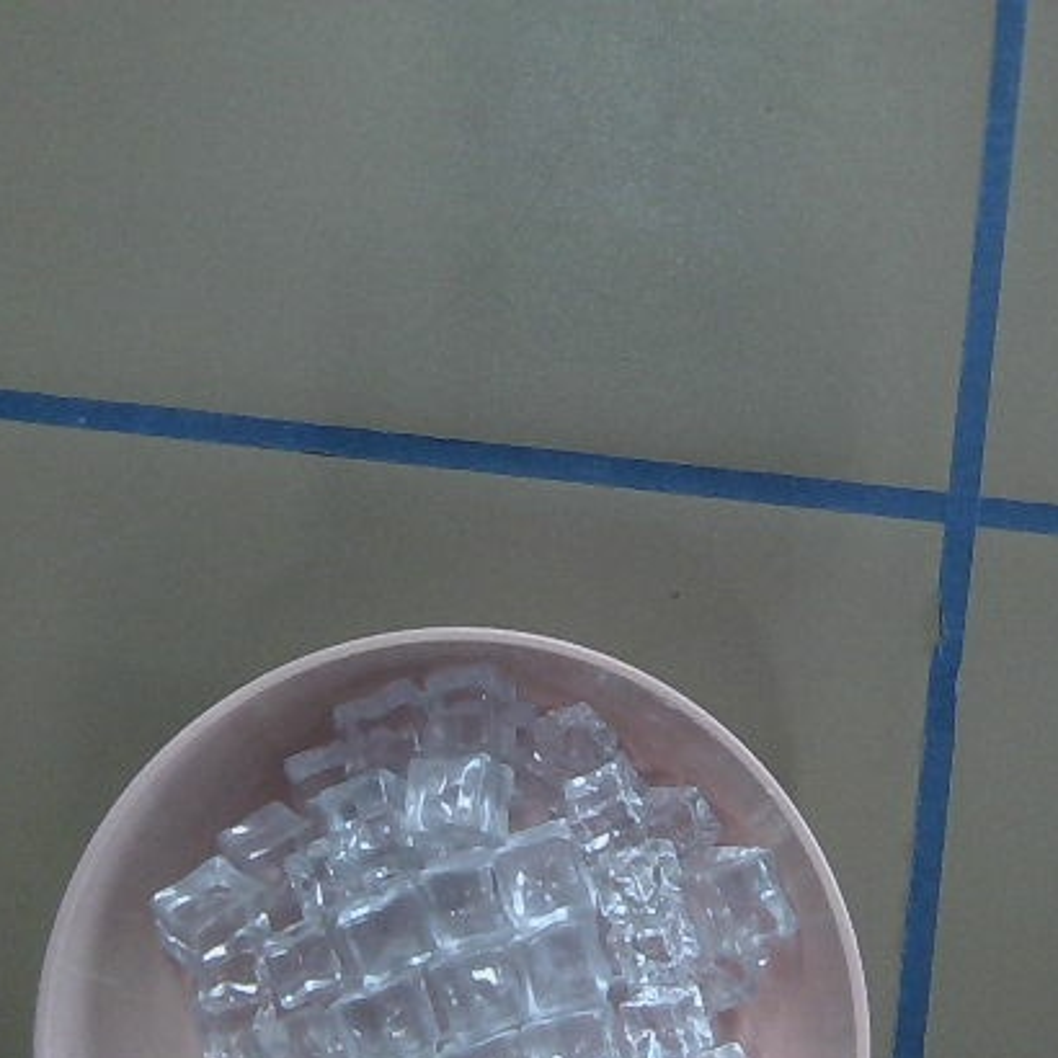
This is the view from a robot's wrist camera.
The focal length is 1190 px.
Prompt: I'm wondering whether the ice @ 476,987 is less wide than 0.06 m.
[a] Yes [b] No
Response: a

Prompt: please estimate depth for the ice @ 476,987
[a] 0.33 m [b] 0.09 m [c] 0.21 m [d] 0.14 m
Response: a

